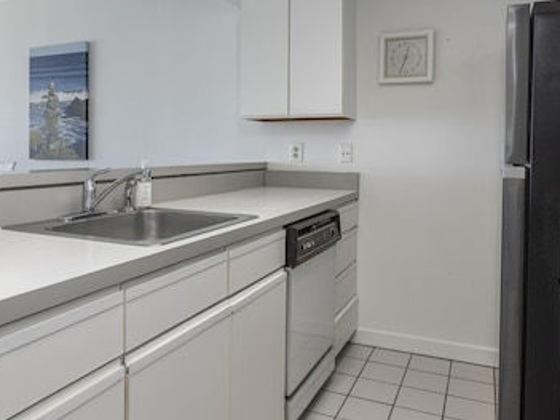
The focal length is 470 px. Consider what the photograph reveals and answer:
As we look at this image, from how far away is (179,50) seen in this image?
2953 millimetres

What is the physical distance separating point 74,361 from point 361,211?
209cm

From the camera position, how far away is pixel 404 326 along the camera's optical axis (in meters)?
2.73

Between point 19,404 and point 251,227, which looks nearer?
point 19,404

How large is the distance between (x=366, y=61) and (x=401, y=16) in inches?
11.8

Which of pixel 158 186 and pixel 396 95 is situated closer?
pixel 158 186

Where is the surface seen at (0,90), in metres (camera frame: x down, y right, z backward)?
(-0.94, -2.20, -3.51)

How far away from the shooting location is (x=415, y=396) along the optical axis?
7.29 feet

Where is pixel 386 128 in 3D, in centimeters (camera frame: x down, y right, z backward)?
(-46, 60, -264)

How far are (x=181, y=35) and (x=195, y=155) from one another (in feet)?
2.57

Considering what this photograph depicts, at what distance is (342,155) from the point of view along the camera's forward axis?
272cm

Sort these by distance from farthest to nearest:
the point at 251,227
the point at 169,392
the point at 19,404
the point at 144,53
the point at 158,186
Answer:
1. the point at 144,53
2. the point at 158,186
3. the point at 251,227
4. the point at 169,392
5. the point at 19,404

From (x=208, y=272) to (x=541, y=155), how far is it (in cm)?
122

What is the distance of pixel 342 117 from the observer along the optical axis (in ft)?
8.25

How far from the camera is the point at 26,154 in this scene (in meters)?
3.41

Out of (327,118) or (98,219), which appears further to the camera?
(327,118)

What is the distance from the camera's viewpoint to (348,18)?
2486 mm

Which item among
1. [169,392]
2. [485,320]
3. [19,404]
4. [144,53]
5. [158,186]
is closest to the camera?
[19,404]

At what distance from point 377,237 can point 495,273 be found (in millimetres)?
622

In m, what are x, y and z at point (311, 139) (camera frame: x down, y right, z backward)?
(-0.42, 0.18, -2.77)

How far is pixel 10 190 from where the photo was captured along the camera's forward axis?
53.3 inches

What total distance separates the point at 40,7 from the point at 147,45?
3.43ft

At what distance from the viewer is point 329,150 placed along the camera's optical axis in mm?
2745
